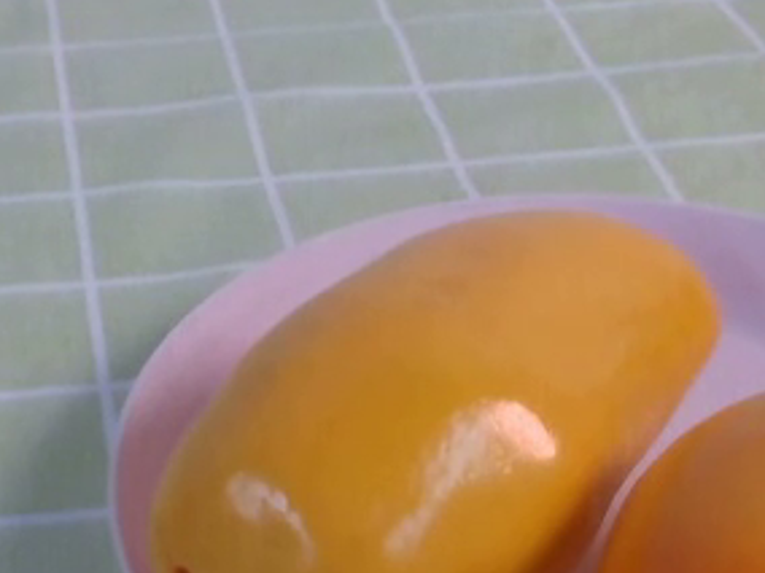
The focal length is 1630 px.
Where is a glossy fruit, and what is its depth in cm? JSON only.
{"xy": [386, 480], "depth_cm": 24.6}
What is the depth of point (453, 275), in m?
0.274
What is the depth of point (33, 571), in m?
0.306
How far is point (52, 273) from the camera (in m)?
0.379
